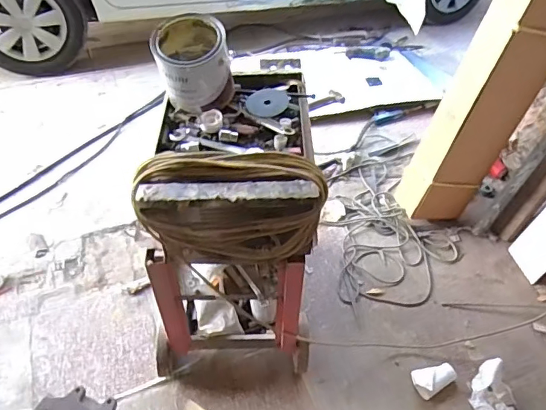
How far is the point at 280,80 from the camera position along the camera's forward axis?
1135 mm

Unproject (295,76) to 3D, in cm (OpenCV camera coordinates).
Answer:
(5.3, -30.2, 113.8)

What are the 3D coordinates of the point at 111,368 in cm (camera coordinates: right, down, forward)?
(-51.8, 52.4, 156.9)

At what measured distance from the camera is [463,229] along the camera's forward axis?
2.011 m

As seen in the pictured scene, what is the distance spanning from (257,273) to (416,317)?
2.223ft

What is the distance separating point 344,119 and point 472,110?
3.067 feet

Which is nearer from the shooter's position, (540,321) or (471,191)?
(540,321)

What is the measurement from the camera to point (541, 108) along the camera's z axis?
2.142 m

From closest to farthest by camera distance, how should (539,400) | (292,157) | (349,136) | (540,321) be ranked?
(292,157) < (539,400) < (540,321) < (349,136)

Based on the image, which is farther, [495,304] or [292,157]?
[495,304]

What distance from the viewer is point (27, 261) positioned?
184.0 centimetres

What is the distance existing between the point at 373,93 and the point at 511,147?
0.759 meters

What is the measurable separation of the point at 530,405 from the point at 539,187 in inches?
30.26

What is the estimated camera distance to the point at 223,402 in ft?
4.894

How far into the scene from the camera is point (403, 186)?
2000mm

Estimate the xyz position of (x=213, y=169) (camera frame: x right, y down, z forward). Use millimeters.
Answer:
(-113, -68, 918)

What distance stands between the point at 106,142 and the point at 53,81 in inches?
24.57

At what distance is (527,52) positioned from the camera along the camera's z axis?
1.519 metres

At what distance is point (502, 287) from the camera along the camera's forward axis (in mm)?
1781

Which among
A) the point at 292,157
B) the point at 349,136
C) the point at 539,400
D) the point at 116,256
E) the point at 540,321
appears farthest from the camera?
the point at 349,136

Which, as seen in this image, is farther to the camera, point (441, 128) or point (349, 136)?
point (349, 136)

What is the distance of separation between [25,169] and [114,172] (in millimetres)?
418

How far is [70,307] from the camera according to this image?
173.1 centimetres
